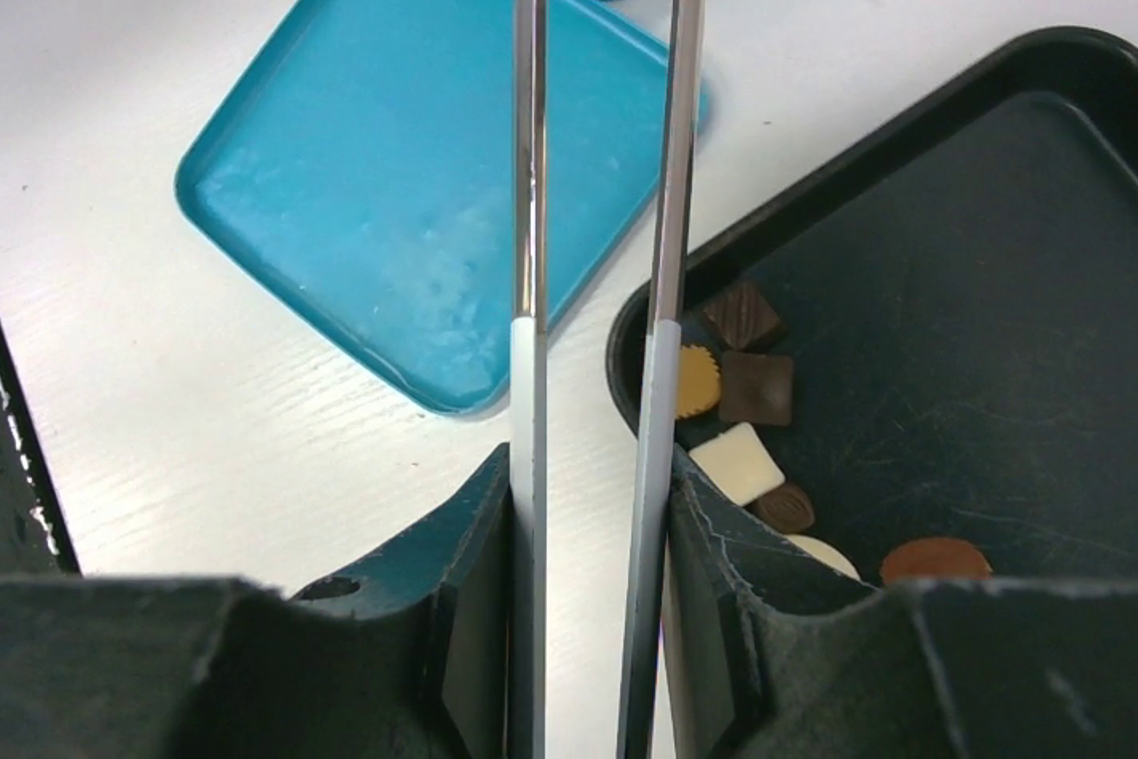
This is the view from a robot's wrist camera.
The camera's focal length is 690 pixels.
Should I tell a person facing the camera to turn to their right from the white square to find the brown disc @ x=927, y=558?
no
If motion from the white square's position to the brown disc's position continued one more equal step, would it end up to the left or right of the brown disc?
right
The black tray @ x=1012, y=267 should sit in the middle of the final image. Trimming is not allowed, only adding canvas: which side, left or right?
right
